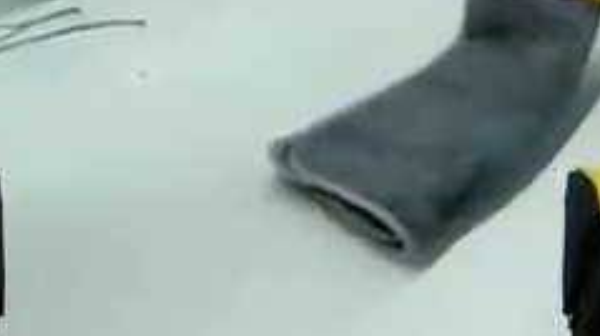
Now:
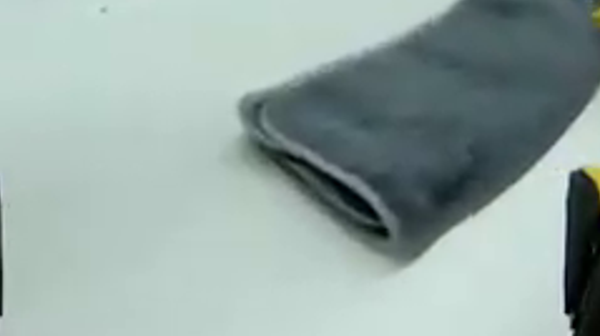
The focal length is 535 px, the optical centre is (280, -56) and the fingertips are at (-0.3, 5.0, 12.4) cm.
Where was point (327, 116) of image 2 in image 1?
[347, 151]
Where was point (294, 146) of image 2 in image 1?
[320, 180]
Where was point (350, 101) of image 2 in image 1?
[367, 135]
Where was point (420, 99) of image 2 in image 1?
[430, 125]
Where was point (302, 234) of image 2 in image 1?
[329, 256]
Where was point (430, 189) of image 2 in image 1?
[435, 204]
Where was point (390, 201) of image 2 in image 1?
[402, 219]
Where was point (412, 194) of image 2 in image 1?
[421, 210]
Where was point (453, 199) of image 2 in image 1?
[457, 213]
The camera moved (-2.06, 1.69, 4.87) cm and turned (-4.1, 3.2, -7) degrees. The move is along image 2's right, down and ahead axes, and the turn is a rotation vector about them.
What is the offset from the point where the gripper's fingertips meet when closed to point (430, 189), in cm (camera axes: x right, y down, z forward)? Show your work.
Same point in image 1: (435, 204)
Lens distortion: noticeable, but triangulation still works here
Without the rotation = (435, 204) rotated by (4.1, -3.2, 7) degrees = (370, 170)
Parallax in x = 370 - 430 = -60 px
Pixels from centre = 370 - 280 = 90 px
Depth = (focal length * move right - pixels from centre * move ahead) / parallax = (535 * (-2.06) - 90 * 4.87) / (-60) = (-1102.1 - 438.3) / (-60) = -1540.4 / (-60) = 25.7 cm
Right of the camera ≈ 8.0 cm
Down from the camera ≈ 13.1 cm
Offset = (right, down, depth) - fingertips = (8.0, 13.1, 25.7) - (-0.3, 5.0, 12.4) = (8.3, 8.1, 13.3) cm
Would the fingertips close on that exact spot? no
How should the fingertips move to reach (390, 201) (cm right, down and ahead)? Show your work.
Same point in image 1: (402, 219)
Lens distortion: noticeable, but triangulation still works here
Without the rotation = (402, 219) rotated by (4.1, -3.2, 7) degrees = (337, 180)
Parallax in x = 337 - 390 = -53 px
Pixels from centre = 337 - 280 = 57 px
Depth = (focal length * move right - pixels from centre * move ahead) / parallax = (535 * (-2.06) - 57 * 4.87) / (-53) = (-1102.1 - 277.59) / (-53) = -1379.69 / (-53) = 26.0 cm
Right of the camera ≈ 5.9 cm
Down from the camera ≈ 13.9 cm
Offset = (right, down, depth) - fingertips = (5.9, 13.9, 26.0) - (-0.3, 5.0, 12.4) = (6.2, 8.9, 13.6) cm
Would the fingertips close on that exact spot? no
